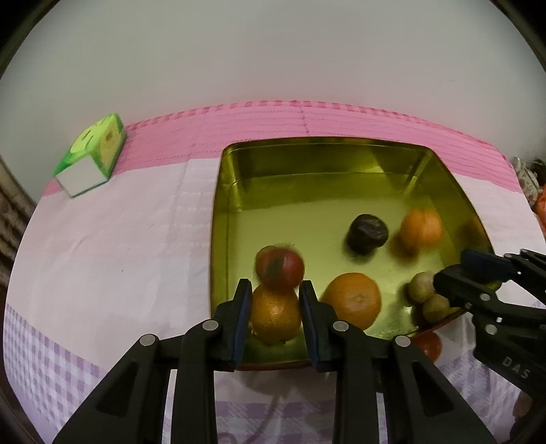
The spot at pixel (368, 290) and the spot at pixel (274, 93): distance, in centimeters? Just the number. 34.2
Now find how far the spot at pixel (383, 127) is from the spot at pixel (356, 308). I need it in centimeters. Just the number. 30.9
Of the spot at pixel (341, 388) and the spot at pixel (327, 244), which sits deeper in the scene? spot at pixel (327, 244)
